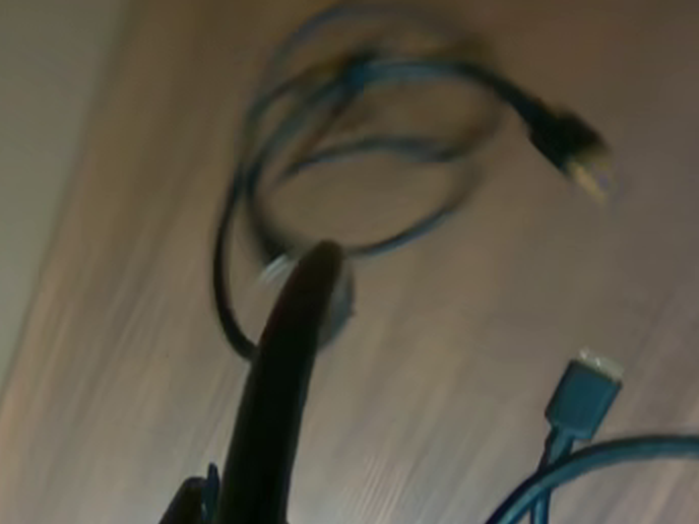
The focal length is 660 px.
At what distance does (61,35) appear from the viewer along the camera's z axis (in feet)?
1.708

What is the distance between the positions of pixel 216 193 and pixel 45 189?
0.575 ft

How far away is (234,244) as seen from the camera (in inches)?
20.06

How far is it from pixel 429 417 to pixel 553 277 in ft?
0.380

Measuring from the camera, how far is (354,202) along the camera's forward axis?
1.549 feet

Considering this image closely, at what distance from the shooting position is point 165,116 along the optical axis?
54.7 cm

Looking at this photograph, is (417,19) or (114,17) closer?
(417,19)

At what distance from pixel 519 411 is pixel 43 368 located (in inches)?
16.57

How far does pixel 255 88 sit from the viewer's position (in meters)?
0.514

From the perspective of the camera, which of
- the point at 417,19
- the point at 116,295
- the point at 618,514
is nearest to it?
the point at 618,514

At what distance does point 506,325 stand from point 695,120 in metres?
0.150

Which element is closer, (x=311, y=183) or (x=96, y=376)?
(x=311, y=183)

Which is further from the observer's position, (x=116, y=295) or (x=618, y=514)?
(x=116, y=295)

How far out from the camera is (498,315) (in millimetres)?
428

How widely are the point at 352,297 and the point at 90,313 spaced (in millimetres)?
254

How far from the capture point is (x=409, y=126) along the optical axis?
46.1cm

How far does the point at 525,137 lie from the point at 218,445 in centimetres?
30.9

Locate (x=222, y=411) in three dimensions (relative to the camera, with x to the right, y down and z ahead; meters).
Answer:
(-0.099, 0.116, 0.501)

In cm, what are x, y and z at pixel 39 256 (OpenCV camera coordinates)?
(-29.3, -0.5, 58.5)

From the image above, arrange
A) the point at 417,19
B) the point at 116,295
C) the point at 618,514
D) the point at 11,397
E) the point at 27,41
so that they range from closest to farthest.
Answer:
the point at 618,514, the point at 417,19, the point at 27,41, the point at 116,295, the point at 11,397

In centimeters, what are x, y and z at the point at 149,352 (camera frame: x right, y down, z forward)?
(-16.8, 7.6, 53.4)

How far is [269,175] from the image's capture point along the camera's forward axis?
503 millimetres

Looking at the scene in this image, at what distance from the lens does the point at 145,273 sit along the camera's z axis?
0.543 meters
